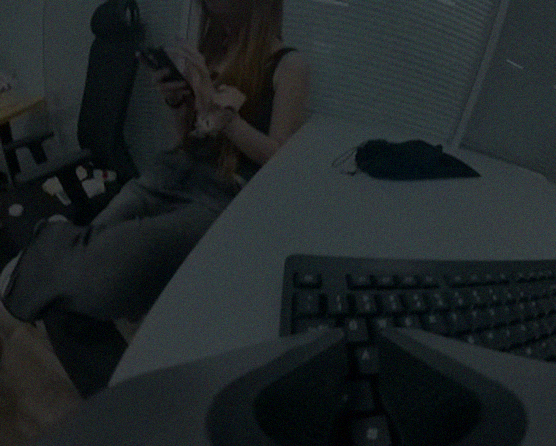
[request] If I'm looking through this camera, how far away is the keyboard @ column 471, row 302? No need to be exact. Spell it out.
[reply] Thirteen centimetres
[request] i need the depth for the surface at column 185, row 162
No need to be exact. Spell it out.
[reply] Fifty-nine centimetres
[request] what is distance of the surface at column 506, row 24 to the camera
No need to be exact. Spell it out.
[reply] Forty centimetres
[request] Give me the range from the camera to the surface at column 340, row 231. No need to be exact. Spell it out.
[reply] Twenty-three centimetres
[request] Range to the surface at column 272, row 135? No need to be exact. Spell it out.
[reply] Sixty-two centimetres
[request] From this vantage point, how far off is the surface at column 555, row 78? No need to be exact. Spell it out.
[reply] Forty centimetres
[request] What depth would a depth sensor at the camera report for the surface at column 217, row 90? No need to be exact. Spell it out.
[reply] Fifty-two centimetres
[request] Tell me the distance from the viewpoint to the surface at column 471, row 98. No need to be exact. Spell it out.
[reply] Fifty-eight centimetres
